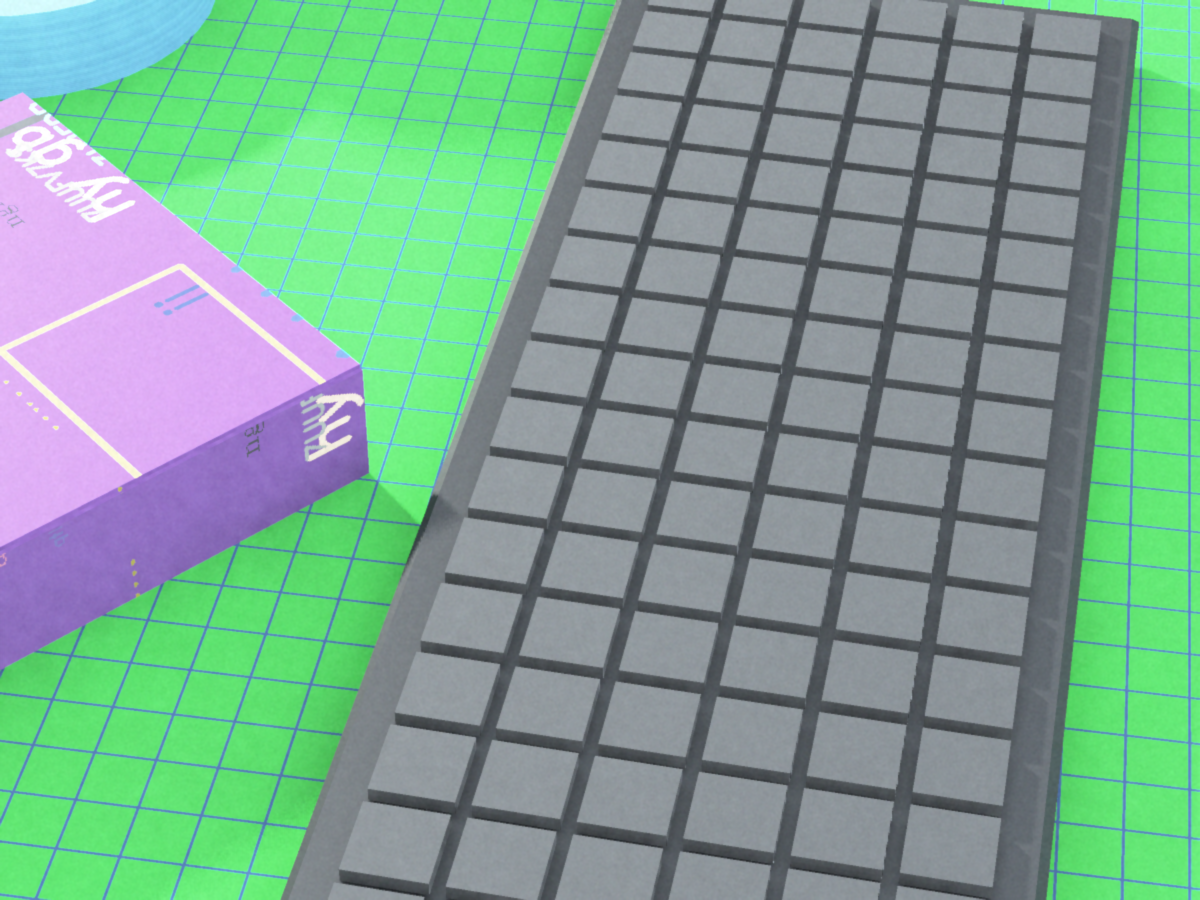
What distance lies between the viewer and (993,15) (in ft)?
2.259

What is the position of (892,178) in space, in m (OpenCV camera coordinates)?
(0.067, -0.062, 0.636)

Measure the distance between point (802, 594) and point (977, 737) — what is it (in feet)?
0.156

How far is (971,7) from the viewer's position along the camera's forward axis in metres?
0.691

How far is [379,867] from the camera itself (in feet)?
1.578

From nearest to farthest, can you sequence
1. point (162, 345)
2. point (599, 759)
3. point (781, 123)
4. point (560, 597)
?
1. point (599, 759)
2. point (560, 597)
3. point (162, 345)
4. point (781, 123)

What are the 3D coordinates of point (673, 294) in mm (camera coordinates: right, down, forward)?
(16, -34, 603)

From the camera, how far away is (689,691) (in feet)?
1.696

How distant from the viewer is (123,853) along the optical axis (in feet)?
1.657

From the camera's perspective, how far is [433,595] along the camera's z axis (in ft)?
1.759

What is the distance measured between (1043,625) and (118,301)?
202mm

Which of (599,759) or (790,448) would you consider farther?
(790,448)

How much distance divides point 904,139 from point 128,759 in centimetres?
24.1

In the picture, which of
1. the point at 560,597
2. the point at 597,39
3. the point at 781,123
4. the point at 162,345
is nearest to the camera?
the point at 560,597

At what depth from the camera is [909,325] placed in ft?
1.954

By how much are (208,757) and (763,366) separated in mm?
146

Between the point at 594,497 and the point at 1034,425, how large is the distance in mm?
93

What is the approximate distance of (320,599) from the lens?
1.822ft

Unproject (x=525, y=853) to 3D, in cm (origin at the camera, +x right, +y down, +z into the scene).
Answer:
(-1.3, 7.0, 48.3)

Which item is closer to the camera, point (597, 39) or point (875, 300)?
point (875, 300)

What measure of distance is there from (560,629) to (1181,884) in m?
0.123

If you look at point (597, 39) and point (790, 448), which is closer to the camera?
point (790, 448)

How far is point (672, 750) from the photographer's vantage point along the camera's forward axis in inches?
19.76
